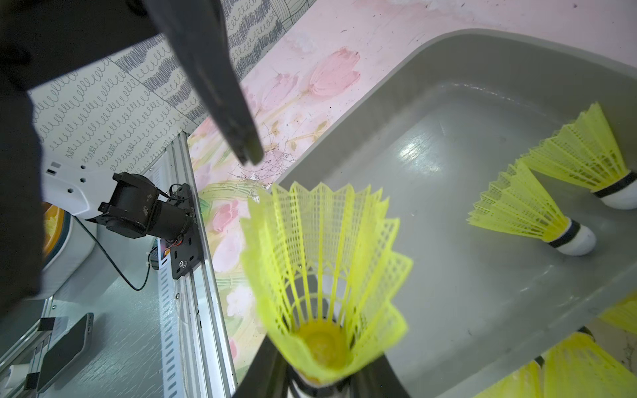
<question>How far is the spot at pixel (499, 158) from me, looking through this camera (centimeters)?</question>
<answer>23.8 cm</answer>
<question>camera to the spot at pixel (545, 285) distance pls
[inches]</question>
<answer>7.2 in</answer>
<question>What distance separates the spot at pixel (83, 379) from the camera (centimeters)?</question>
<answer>43.4 cm</answer>
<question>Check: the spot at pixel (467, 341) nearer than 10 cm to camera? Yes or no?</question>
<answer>no</answer>
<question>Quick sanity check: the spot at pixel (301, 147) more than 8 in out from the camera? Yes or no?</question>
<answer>yes</answer>
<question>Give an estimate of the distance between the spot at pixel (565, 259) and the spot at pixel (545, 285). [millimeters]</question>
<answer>28 mm</answer>
